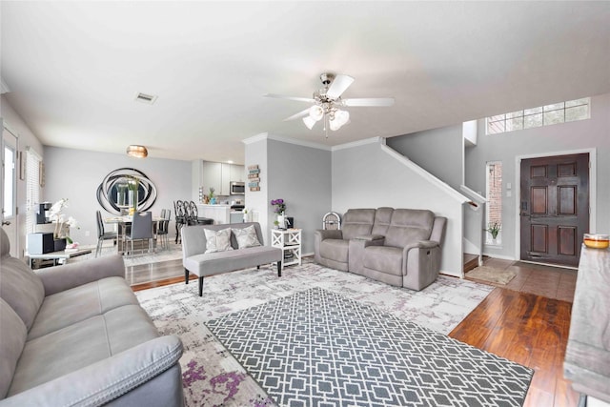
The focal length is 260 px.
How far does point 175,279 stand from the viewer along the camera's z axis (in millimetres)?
3934

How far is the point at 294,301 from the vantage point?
3066mm

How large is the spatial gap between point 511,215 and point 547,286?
2.10 metres

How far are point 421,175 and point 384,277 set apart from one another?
2.06m

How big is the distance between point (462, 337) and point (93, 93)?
4.67 m

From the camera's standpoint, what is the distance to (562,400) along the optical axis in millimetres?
1588

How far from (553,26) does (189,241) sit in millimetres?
4233

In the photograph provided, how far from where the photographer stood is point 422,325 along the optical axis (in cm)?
252

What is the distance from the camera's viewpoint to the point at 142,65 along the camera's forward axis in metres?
2.48

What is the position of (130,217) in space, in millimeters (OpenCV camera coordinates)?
(-3924, 321, 5934)

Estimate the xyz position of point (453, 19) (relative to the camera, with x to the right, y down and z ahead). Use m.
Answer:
(1.03, -1.28, 1.84)

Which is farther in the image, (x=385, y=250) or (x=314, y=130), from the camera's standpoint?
(x=314, y=130)

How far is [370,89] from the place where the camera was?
2.99 metres

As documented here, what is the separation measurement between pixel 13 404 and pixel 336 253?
3.94 metres

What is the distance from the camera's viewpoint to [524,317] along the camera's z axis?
8.90 feet

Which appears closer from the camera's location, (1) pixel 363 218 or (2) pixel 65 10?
(2) pixel 65 10

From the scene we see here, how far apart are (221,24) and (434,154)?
200 inches

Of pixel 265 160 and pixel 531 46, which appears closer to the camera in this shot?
pixel 531 46

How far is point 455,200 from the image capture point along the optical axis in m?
4.29

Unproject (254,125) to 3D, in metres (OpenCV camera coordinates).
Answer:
(-0.83, -1.30, 4.41)

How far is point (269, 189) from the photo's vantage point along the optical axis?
197 inches

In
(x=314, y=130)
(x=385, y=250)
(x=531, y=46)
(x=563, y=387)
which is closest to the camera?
(x=563, y=387)

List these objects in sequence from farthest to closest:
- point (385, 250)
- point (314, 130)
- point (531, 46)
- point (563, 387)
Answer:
point (314, 130) → point (385, 250) → point (531, 46) → point (563, 387)
